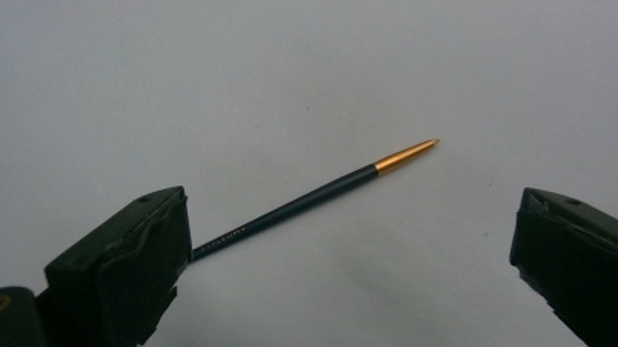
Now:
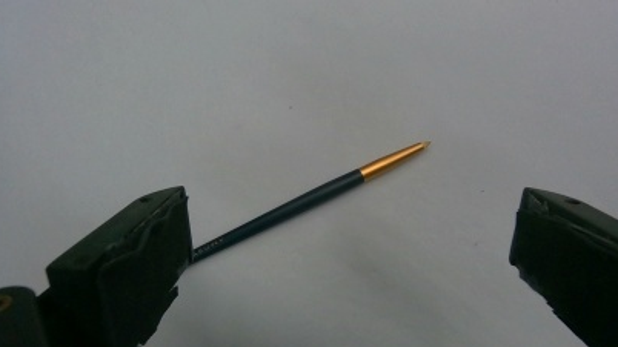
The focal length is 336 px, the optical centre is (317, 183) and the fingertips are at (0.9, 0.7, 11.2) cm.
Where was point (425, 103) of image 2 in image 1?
[433, 105]
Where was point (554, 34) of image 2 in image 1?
[553, 41]
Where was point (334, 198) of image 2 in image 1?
[345, 193]
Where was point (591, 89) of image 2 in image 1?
[590, 92]
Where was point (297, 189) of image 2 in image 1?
[310, 185]
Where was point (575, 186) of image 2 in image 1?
[576, 185]
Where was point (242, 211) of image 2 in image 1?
[244, 213]
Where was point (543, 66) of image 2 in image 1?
[544, 71]
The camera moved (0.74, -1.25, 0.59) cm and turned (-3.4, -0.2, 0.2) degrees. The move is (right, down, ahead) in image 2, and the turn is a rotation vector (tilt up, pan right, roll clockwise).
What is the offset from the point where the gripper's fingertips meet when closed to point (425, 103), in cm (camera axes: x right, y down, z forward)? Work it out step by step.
In image 1: (433, 105)
Lens distortion: small
Without the rotation = (433, 105) rotated by (3.4, 0.2, -0.2) degrees = (436, 83)
Shift in y = 83 - 103 = -20 px
Pixels from centre = 83 - 183 = -100 px
Depth = (focal length * move down - pixels from centre * move ahead) / shift = (336 * (-1.25) - (-100) * 0.59) / (-20) = (-420 - (-59)) / (-20) = -361 / (-20) = 18.1 cm
Right of the camera = (x - centre x) * depth / focal length = (425 - 317) * 18.1 / 336 = 5.8 cm
Down from the camera = (y - centre y) * depth / focal length = (103 - 183) * 18.1 / 336 = -4.3 cm
From the fingertips = (right, down, depth) - fingertips = (5.8, -4.3, 18.1) - (0.9, 0.7, 11.2) = (4.9, -5.0, 6.9) cm
Would closing now pinch that exact spot? no
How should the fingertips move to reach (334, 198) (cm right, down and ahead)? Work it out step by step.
In image 1: (345, 193)
Lens distortion: small
Without the rotation = (345, 193) rotated by (3.4, 0.2, -0.2) degrees = (346, 173)
Shift in y = 173 - 198 = -25 px
Pixels from centre = 173 - 183 = -10 px
Depth = (focal length * move down - pixels from centre * move ahead) / shift = (336 * (-1.25) - (-10) * 0.59) / (-25) = (-420 - (-5.9)) / (-25) = -414.1 / (-25) = 16.6 cm
Right of the camera = (x - centre x) * depth / focal length = (334 - 317) * 16.6 / 336 = 0.8 cm
Down from the camera = (y - centre y) * depth / focal length = (198 - 183) * 16.6 / 336 = 0.7 cm
From the fingertips = (right, down, depth) - fingertips = (0.8, 0.7, 16.6) - (0.9, 0.7, 11.2) = (-0.1, 0.0, 5.4) cm
Would closing now pinch that exact spot? no
